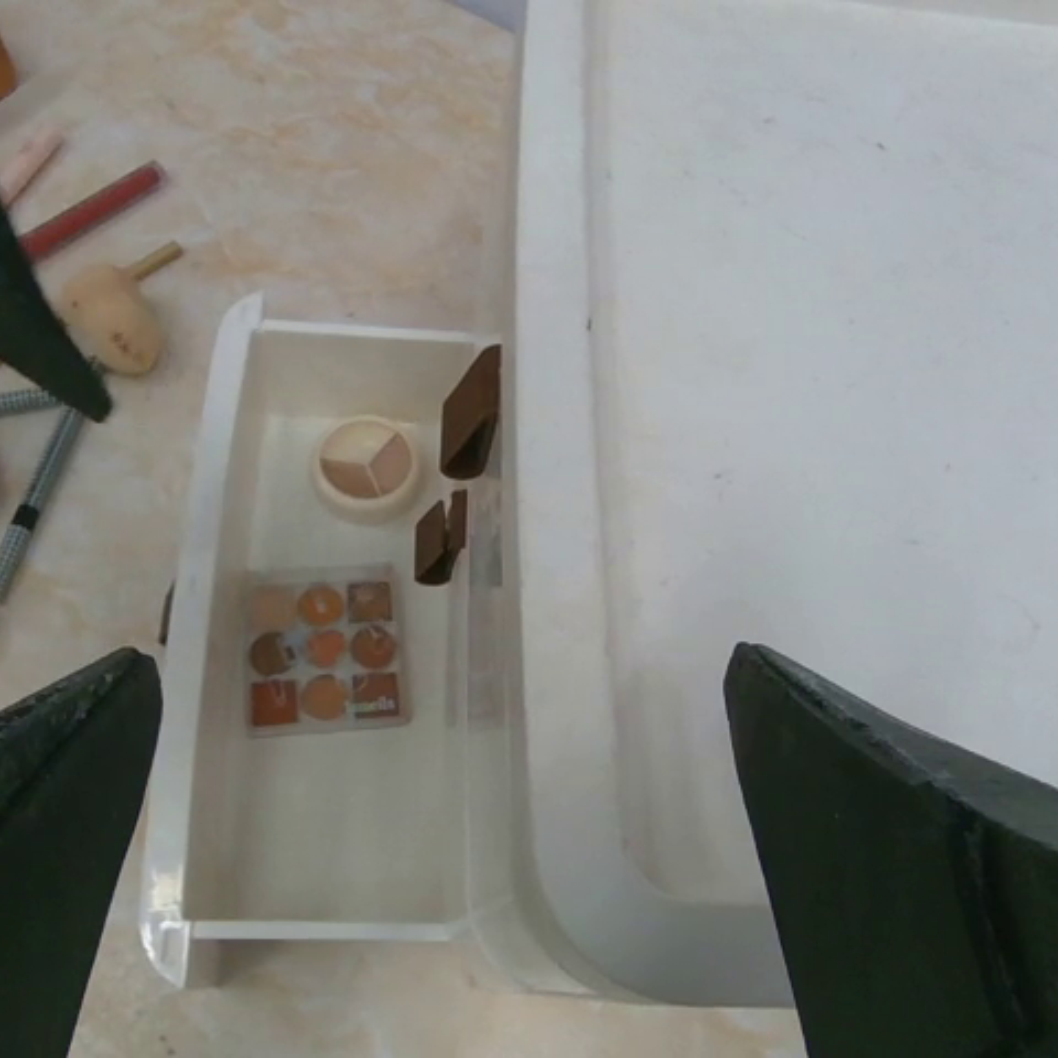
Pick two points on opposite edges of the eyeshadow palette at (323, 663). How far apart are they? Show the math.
Physical size ≈ 7.0 cm
Edges: (316, 572), (329, 730)
Apparent size = √((329 - 316)² + (730 - 572)²) = 159 px
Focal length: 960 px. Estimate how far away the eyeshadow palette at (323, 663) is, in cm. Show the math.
Distance from the camera = focal length × physical size / apparent size = 960 × 7.0 / 159 = 42.3 cm
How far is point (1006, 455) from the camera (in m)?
0.21
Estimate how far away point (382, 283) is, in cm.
51.0
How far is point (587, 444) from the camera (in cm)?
18.7
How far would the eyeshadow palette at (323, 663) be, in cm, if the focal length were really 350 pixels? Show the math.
Distance from the camera = focal length × physical size / apparent size = 350 × 7.0 / 159 = 15.4 cm
